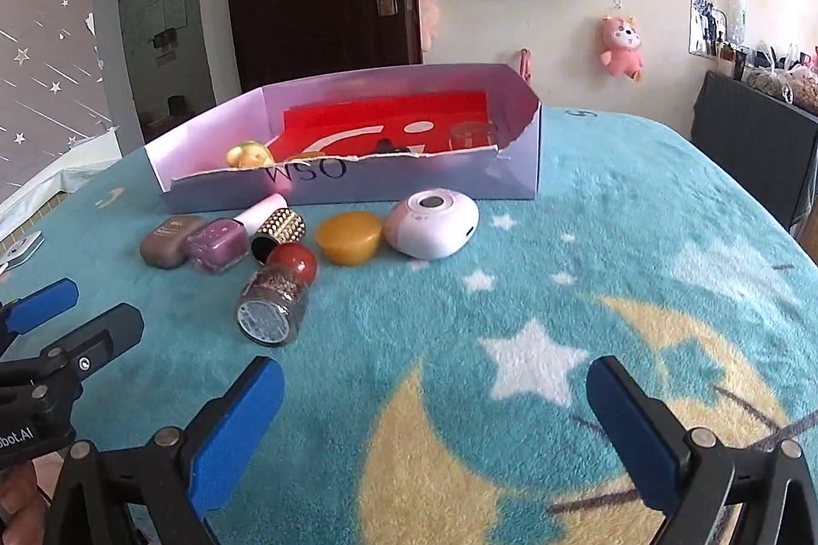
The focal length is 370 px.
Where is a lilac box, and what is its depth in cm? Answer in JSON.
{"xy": [517, 173], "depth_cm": 22.6}
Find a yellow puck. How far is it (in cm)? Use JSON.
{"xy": [350, 236], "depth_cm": 18.9}
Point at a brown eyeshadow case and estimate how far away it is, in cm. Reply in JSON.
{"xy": [169, 241], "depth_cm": 19.7}
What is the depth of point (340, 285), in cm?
18.0
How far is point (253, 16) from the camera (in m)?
1.04
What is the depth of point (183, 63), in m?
2.99
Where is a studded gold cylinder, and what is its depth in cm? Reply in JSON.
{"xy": [280, 227], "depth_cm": 19.1}
